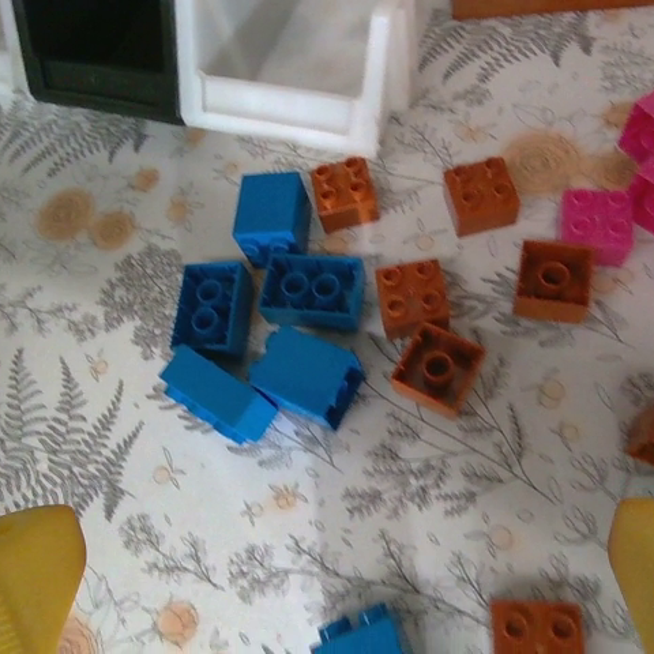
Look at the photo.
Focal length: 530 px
Seen from the wrist camera, if the arm fetches the brown-orange lego at (438,368) and brings it back to the gripper's starting point, is the trip back a move to the left?
1: no 2: yes
2: yes
Moving sideways at a steady speed, the blue brick at (202,387) would exit the picture quickest by heading which way, left or right?
1: right 2: left
2: left
To reach the black rectangular plastic bin at (71,61) from the image centre, should the gripper move towards or away from the image's left edge?
1: towards 2: away from
1: towards
If the camera swivels sideways, in which direction, left or right, is the brown-orange lego at (438,368) lost before it is ever centred?
1: left 2: right
1: left
Which gripper side, right or left, should face the blue brick at (202,387) for a sideways push, as the camera sees it?
1: right 2: left
2: left
